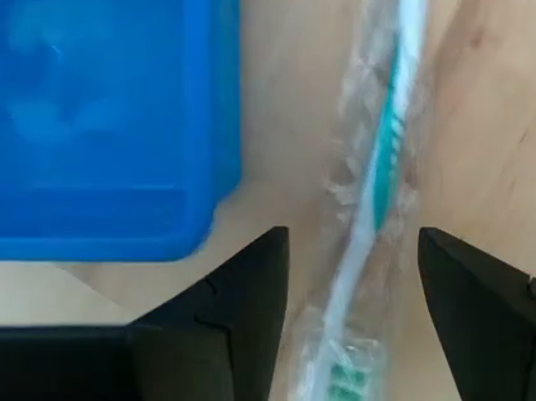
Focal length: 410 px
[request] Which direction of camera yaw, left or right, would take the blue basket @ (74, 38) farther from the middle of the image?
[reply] Right
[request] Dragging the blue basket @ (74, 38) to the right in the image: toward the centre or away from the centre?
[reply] Toward the centre
